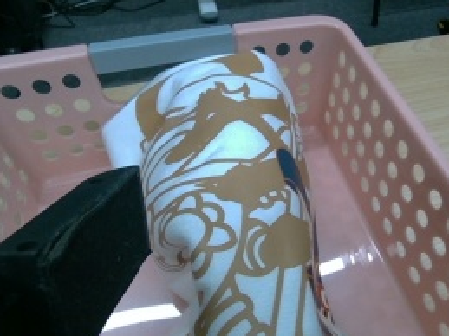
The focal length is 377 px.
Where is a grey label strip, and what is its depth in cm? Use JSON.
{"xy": [158, 49], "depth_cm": 20.6}
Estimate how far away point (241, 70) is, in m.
0.20
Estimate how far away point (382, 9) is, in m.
1.56
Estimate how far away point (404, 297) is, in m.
0.20
